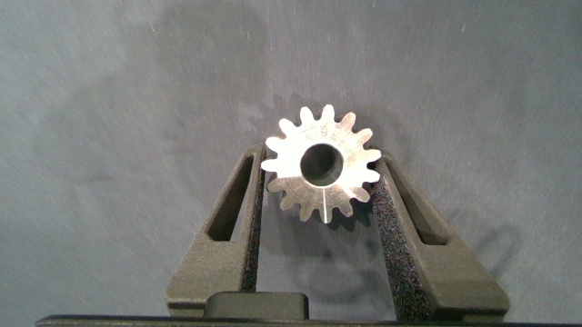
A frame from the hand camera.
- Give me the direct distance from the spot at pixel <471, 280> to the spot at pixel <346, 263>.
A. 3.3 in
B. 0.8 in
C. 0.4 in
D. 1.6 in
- A. 3.3 in
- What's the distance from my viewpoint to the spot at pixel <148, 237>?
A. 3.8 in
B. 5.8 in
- B. 5.8 in
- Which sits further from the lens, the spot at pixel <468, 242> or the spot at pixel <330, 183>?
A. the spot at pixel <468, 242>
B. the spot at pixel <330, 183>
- A. the spot at pixel <468, 242>
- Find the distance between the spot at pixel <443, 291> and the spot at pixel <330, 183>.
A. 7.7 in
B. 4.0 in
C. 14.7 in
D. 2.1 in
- D. 2.1 in
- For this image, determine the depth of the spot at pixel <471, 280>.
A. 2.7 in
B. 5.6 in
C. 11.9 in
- A. 2.7 in
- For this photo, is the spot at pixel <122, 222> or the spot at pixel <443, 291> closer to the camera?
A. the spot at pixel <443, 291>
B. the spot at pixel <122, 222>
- A. the spot at pixel <443, 291>
